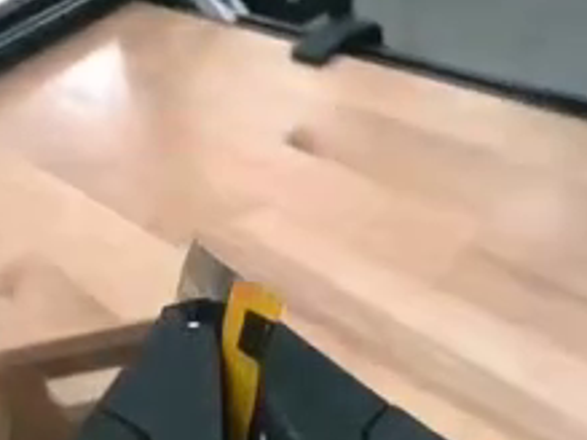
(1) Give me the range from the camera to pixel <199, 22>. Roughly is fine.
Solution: 0.62 meters
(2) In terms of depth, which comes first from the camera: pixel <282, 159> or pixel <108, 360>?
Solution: Pixel <108, 360>
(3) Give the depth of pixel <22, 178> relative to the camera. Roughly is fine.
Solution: 0.49 meters
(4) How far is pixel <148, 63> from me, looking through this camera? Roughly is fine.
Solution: 0.58 meters
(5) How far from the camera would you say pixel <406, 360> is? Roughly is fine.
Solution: 0.35 meters
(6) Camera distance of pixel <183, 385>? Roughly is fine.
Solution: 0.08 meters
